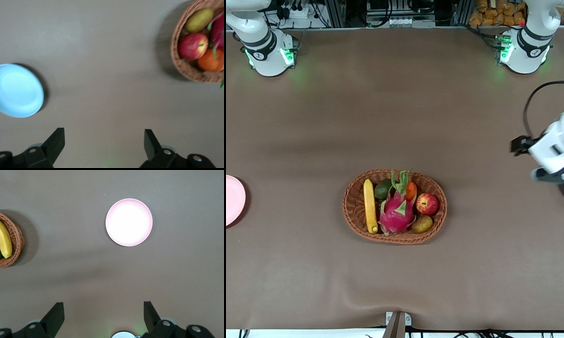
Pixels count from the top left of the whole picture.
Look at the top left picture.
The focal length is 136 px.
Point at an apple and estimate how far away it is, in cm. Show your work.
Pixel: (193, 46)
Opposite edges: (193, 33), (193, 59)
Apparent span = 59 − 33 = 26 px
Physical span ≈ 7.1 cm
Depth = focal length × physical span ÷ apparent span = 136 × 7.1 ÷ 26 = 37.1 cm
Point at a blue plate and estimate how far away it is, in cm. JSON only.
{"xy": [19, 90], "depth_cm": 48.5}
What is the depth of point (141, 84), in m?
0.477
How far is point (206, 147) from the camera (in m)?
0.558
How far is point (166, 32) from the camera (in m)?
0.420
